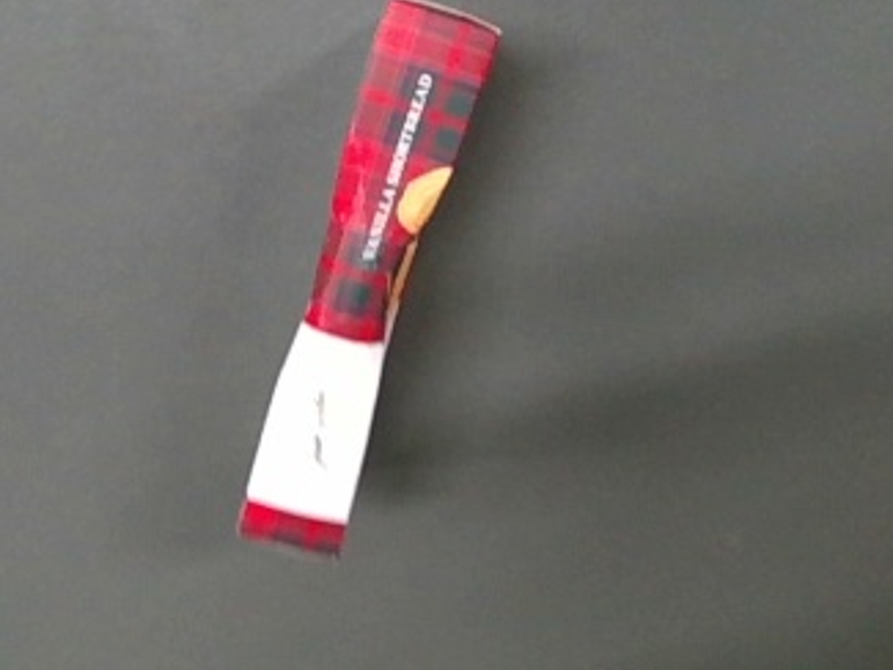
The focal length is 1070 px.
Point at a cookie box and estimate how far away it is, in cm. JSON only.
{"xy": [372, 270], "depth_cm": 37.5}
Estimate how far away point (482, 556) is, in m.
0.518
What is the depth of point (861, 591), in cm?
51.8
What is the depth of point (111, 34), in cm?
45.9
